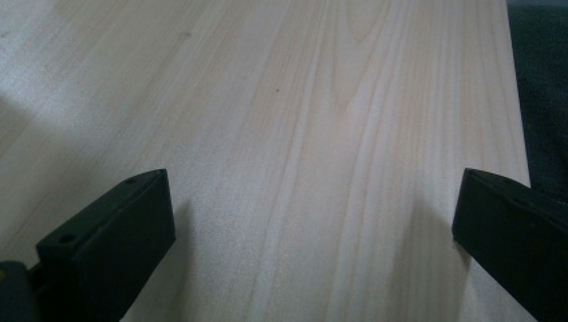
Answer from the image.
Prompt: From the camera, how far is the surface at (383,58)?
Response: 134 millimeters

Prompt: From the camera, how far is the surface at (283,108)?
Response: 120 millimeters

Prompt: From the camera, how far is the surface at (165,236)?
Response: 81 millimeters

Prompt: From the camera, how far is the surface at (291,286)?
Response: 90 millimeters

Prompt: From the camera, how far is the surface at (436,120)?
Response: 118 millimeters

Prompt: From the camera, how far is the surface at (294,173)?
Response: 107 millimeters

